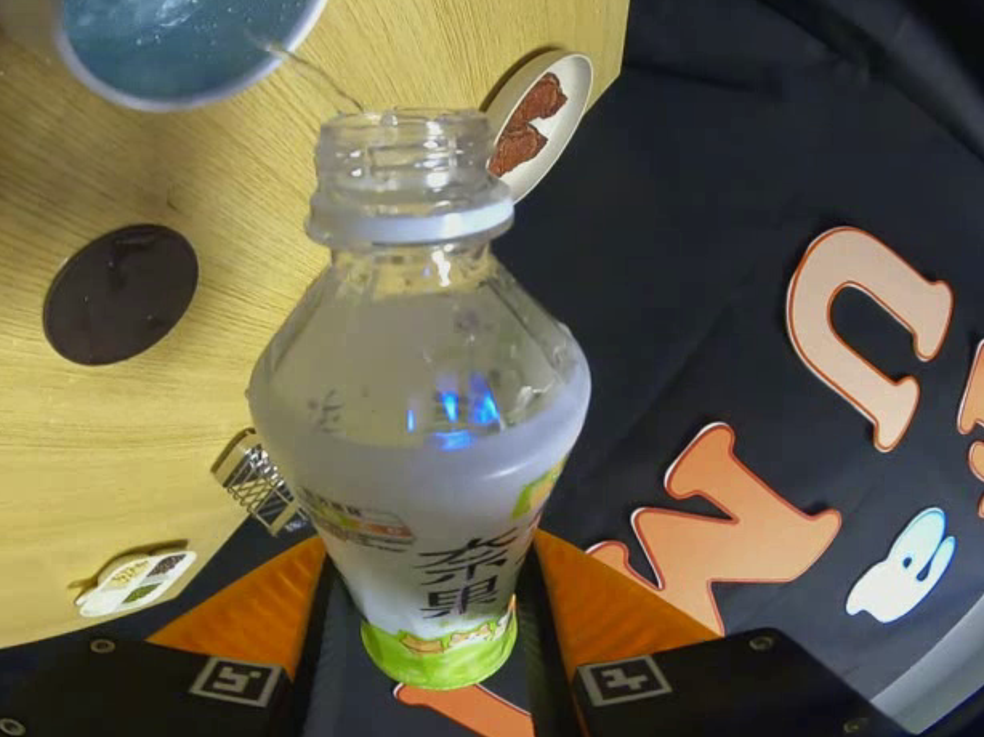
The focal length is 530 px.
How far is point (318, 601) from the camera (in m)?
0.105
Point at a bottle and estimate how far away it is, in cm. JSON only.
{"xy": [423, 425], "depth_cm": 7.4}
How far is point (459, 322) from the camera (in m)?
0.080
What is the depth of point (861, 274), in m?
0.578
